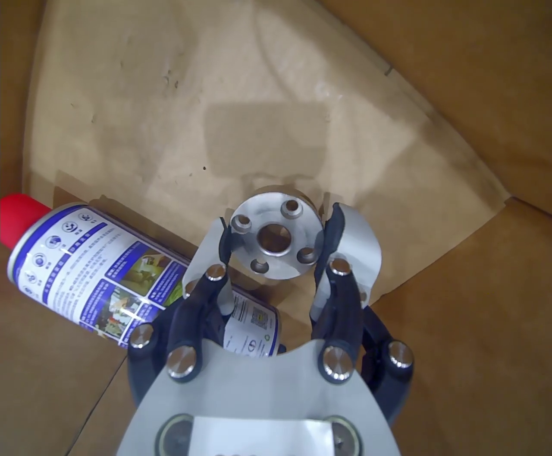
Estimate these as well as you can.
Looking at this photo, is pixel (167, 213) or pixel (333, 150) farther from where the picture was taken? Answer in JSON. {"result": "pixel (167, 213)"}
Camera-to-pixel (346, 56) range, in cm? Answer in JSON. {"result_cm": 9.4}
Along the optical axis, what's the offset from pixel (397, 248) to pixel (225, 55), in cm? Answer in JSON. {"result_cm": -4.1}
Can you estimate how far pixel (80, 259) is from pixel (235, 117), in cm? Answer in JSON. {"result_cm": 11.1}
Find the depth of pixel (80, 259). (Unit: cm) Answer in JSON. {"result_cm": 10.3}
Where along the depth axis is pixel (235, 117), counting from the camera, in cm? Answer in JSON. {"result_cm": 11.2}
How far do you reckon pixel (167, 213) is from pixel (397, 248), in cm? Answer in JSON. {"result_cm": 16.3}
